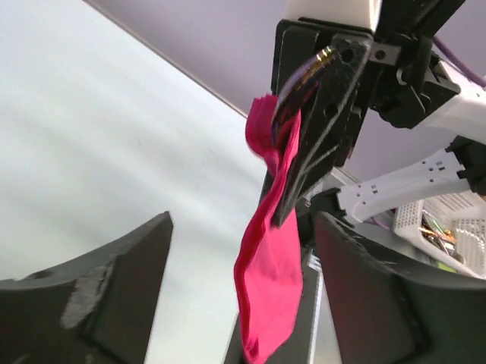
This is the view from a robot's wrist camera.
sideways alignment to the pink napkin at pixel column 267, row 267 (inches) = 0.7 to the right
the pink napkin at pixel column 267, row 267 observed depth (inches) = 8.6
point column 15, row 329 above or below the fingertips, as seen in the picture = below
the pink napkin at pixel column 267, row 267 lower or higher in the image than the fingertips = lower
